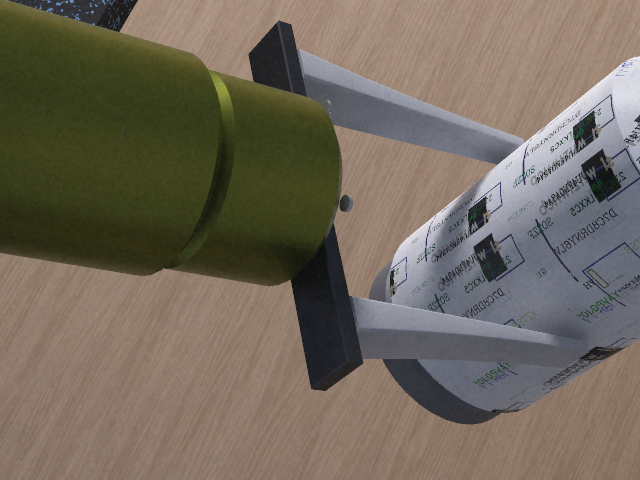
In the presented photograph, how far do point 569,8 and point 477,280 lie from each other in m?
1.302

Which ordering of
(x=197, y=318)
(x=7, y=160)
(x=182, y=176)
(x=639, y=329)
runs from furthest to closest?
(x=197, y=318)
(x=639, y=329)
(x=182, y=176)
(x=7, y=160)

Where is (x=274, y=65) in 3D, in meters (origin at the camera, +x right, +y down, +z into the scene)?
(-0.015, -0.056, 0.402)

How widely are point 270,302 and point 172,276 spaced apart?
12.9 centimetres

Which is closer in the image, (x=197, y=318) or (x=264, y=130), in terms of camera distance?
(x=264, y=130)

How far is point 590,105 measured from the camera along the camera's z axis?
40.1cm

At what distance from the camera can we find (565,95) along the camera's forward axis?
5.286ft

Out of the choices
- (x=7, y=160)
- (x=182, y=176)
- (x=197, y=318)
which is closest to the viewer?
(x=7, y=160)

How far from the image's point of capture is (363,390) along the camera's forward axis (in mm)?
1489

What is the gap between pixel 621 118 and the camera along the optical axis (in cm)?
38.6

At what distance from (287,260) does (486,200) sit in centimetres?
10.0

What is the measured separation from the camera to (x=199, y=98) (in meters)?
0.330

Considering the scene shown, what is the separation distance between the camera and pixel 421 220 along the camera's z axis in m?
1.564

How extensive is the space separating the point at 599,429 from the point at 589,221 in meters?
1.103

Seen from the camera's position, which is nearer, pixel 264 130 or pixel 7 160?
pixel 7 160

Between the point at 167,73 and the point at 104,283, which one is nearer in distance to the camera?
the point at 167,73

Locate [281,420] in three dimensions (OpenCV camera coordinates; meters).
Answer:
(-0.045, 0.213, 1.484)

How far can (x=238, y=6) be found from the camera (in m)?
1.705

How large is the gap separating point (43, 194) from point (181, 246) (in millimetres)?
43

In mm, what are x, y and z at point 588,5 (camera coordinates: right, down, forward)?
(355, -310, 1658)

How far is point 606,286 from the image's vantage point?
0.401m

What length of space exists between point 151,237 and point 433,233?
151mm

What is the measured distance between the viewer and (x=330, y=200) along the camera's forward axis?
0.354 metres
